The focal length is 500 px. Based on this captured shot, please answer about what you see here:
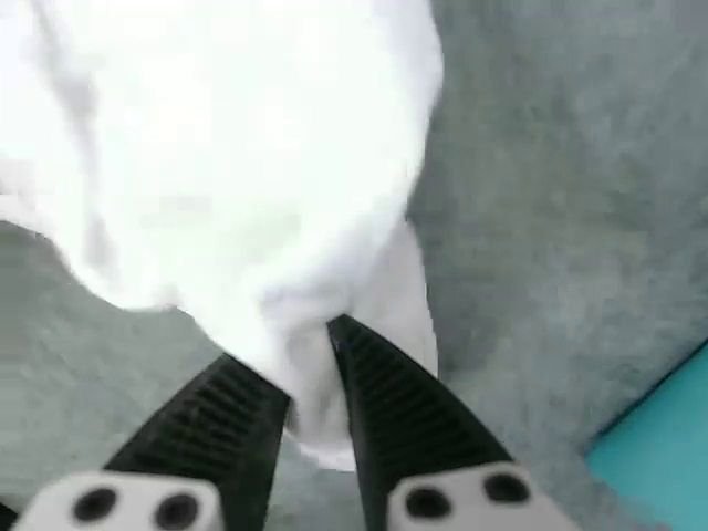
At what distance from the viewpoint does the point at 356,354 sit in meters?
0.12

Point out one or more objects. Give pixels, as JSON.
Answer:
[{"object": "white shirt", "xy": [222, 145]}]

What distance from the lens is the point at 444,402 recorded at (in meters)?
0.10

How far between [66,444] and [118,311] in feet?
0.30

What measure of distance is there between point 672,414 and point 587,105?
5.18 inches

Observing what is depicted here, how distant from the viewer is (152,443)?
3.40 inches

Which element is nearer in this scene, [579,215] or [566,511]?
[579,215]

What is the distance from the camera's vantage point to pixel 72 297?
21.2 cm

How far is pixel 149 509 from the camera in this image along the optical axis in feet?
0.23

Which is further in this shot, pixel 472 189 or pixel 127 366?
pixel 127 366

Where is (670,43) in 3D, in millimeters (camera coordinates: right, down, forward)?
(104, -70, 161)

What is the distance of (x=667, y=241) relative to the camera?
0.19 meters

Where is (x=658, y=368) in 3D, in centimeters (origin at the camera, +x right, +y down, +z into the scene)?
(13.4, 4.7, 21.7)

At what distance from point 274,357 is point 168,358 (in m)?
0.13

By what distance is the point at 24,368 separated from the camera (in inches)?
9.11

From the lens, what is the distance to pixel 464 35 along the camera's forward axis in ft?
0.53

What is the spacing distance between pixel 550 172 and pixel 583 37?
1.75 inches

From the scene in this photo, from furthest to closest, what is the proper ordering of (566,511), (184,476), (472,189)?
(566,511)
(472,189)
(184,476)
